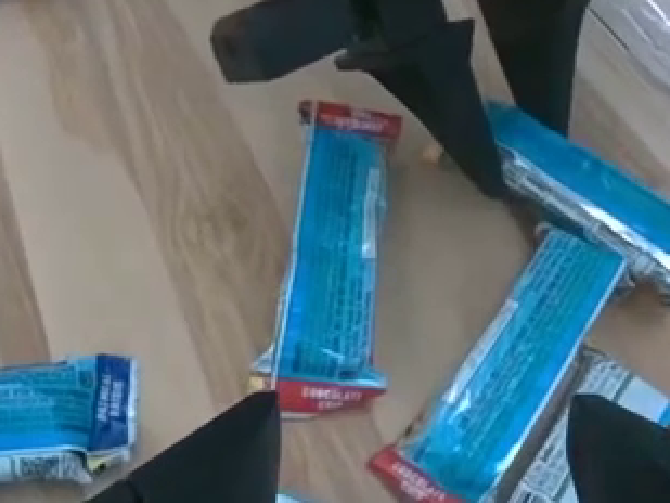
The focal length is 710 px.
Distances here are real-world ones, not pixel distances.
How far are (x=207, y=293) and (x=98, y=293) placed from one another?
1.43 inches

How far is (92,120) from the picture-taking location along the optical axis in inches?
11.22

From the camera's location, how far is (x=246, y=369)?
0.761 feet

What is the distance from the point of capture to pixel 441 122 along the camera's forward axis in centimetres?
25.6

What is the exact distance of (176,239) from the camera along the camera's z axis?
0.847ft

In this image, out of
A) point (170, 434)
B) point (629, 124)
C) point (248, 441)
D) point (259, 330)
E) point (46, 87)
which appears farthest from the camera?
point (629, 124)

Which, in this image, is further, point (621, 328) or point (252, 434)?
point (621, 328)

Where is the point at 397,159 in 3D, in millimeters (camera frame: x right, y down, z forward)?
(26, -37, 291)

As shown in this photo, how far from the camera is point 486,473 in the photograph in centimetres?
20.4

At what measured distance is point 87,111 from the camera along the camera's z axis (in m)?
0.287

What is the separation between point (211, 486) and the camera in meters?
0.072

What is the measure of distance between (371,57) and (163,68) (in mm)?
109

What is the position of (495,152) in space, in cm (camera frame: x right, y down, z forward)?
(6.1, -3.7, 26.6)

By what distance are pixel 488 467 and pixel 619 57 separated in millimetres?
232

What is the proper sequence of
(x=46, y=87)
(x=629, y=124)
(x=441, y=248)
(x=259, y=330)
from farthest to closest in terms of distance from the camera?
(x=629, y=124) > (x=46, y=87) > (x=441, y=248) > (x=259, y=330)

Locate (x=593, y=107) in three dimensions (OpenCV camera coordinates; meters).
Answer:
(0.119, -0.066, 0.323)

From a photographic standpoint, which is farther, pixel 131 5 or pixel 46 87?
pixel 131 5

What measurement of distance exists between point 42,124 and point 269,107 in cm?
8.9

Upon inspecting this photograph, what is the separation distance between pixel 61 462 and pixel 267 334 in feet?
0.248

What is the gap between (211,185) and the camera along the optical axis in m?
0.273

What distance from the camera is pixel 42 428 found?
0.655 ft

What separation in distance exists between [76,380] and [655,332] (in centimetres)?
20.3
